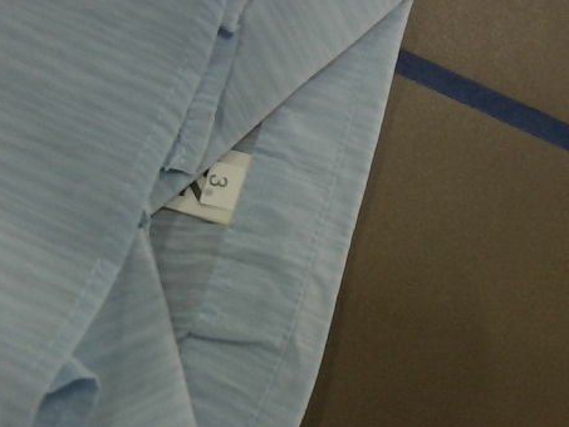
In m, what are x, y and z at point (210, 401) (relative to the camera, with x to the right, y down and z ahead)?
(-0.023, 0.058, 0.183)

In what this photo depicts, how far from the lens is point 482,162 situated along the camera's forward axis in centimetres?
20.7

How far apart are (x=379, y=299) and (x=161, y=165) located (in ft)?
0.28

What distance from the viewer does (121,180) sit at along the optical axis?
19.0cm

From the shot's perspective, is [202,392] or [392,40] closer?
[202,392]

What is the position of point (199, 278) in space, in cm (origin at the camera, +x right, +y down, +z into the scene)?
(-2.7, 2.1, 18.8)

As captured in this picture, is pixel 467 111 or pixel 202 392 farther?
pixel 467 111

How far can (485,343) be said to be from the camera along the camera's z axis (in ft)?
0.65

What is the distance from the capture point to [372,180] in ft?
0.66

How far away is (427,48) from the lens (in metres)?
0.21

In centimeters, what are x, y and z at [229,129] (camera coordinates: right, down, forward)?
(-1.9, -2.8, 19.6)

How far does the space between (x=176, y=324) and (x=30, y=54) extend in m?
0.10

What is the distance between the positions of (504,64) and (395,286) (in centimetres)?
9.4

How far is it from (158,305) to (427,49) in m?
0.13

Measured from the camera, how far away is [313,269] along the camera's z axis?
0.19 meters

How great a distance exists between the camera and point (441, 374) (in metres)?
0.20

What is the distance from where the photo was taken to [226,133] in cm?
19.6

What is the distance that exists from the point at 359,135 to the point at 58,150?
0.10 meters

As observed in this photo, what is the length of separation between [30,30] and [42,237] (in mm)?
69

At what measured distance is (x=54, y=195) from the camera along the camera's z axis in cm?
18.7
